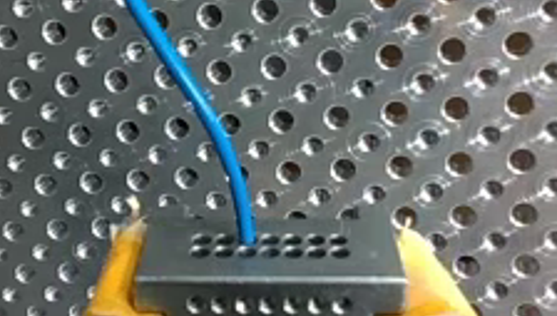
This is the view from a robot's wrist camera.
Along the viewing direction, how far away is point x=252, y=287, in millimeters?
~112 mm.
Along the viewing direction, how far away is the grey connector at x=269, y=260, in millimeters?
~116 mm.
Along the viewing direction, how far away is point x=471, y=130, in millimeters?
~255 mm.
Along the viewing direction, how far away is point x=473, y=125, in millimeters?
~254 mm.
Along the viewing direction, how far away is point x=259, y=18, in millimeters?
~255 mm.
